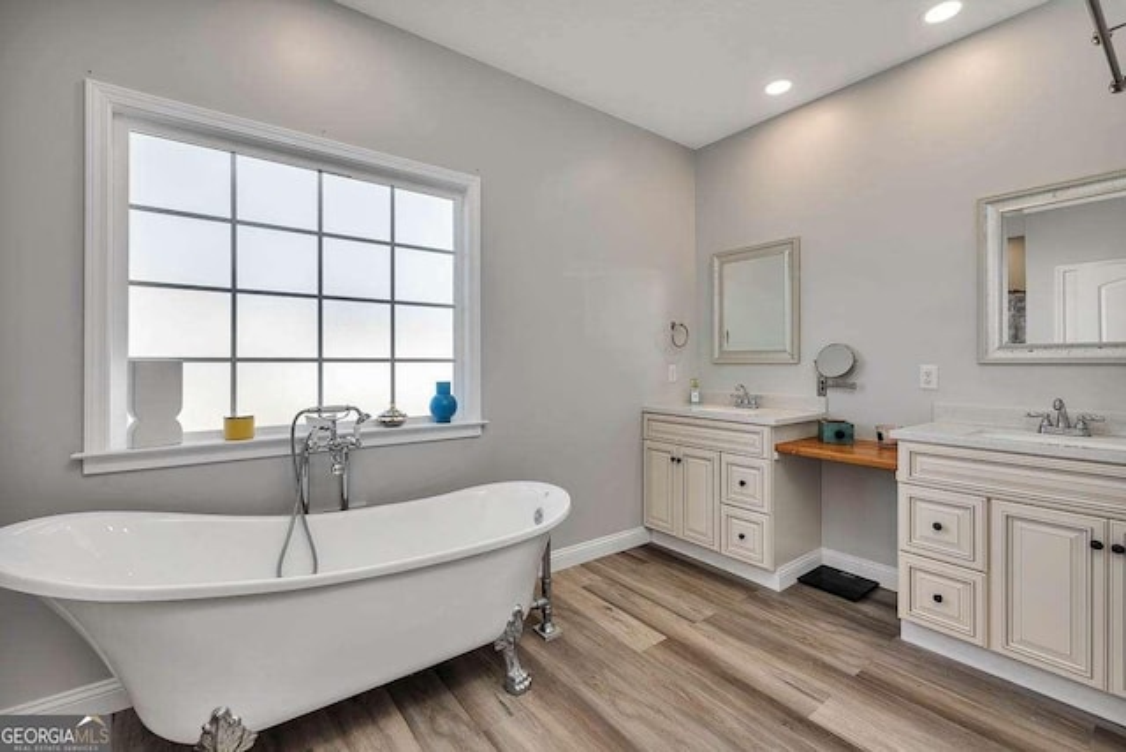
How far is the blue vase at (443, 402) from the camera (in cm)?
242.4
